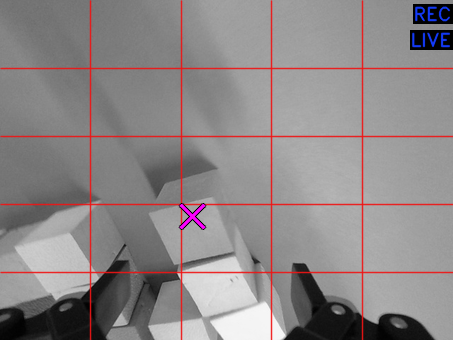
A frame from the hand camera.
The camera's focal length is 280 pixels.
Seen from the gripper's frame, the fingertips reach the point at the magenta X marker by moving 19 mm left, 21 mm up and 63 mm forward.
